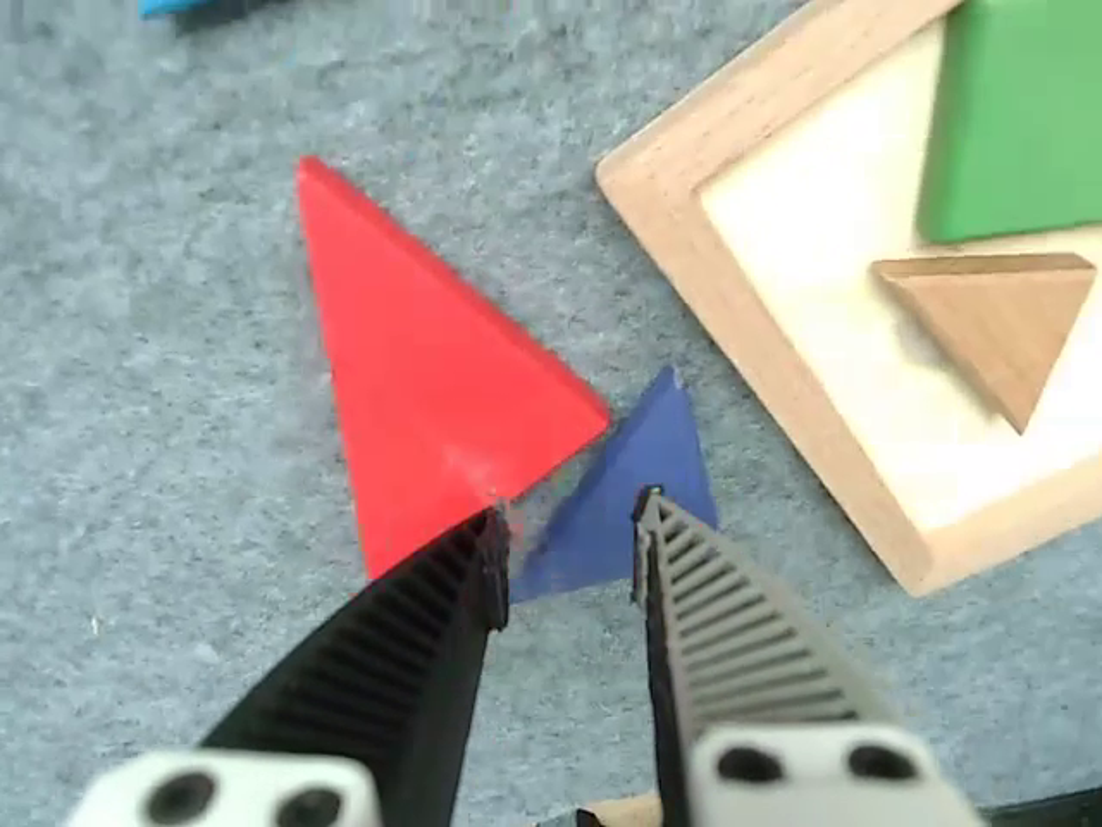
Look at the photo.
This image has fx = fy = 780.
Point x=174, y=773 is 8.2 centimeters above the table.
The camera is 12.1 centimeters above the table.
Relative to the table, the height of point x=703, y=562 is 4.9 centimeters.
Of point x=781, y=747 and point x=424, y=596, point x=424, y=596 is lower.
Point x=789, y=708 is 7.5 centimeters above the table.
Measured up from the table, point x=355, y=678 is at 6.6 centimeters.
